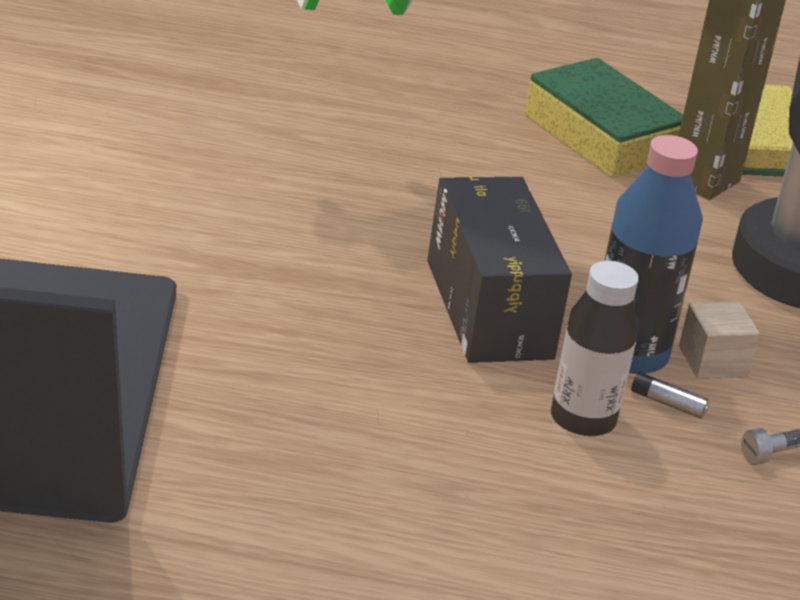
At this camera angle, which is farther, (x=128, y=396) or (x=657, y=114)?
(x=657, y=114)

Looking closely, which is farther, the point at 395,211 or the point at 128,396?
the point at 395,211

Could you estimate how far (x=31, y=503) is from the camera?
1076 millimetres

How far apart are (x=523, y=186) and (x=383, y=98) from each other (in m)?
0.268

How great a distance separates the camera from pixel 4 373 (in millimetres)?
953

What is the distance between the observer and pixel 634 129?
4.836ft

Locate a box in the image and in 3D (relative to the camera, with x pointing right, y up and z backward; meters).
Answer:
[498,269], at (0.064, 0.020, -1.226)

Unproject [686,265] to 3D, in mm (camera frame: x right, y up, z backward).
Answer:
(187, 22, -1231)

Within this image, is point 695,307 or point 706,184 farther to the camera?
point 706,184

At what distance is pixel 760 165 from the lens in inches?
59.40

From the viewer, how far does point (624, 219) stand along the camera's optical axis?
47.94 inches

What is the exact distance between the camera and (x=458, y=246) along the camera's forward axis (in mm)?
1272

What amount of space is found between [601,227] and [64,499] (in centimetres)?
51.9

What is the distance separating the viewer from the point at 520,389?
4.071ft

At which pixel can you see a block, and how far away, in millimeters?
(719,340), 1256 millimeters

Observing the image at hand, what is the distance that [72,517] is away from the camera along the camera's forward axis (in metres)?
1.084

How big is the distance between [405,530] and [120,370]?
0.215m

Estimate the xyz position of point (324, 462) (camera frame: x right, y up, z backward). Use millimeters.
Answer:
(-46, -99, -1156)

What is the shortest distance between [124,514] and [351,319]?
0.264 meters
